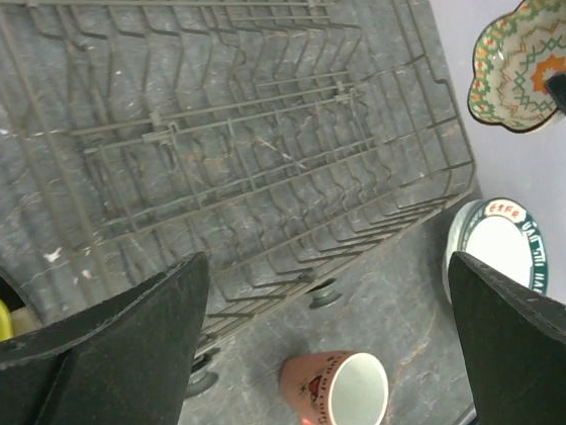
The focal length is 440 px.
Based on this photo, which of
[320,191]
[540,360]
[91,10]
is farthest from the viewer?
[320,191]

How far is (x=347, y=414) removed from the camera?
1.226 ft

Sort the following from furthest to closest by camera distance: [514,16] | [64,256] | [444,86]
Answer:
[444,86], [64,256], [514,16]

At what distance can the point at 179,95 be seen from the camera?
403mm

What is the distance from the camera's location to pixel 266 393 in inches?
16.11

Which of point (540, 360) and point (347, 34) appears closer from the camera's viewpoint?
point (540, 360)

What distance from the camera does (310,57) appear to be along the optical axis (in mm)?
503

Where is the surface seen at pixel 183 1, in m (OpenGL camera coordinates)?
(-0.091, 0.196, -0.416)

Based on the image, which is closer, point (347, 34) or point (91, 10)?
point (91, 10)

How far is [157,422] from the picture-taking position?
0.358ft

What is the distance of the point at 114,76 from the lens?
14.68 inches

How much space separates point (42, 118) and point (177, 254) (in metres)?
0.141

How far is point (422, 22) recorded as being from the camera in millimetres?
655

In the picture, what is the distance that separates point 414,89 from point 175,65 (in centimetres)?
36.0

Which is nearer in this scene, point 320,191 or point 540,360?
point 540,360

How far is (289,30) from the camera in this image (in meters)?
0.491

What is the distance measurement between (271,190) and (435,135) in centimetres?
31.8

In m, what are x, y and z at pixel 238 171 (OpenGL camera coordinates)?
(-0.042, 0.039, -0.426)

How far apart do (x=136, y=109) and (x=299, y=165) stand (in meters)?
0.169

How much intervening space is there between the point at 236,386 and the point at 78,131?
0.806 ft

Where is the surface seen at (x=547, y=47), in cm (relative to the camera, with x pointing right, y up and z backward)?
(16.7, 10.5, -25.6)

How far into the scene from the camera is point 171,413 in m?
0.118

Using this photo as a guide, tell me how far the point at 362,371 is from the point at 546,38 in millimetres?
297
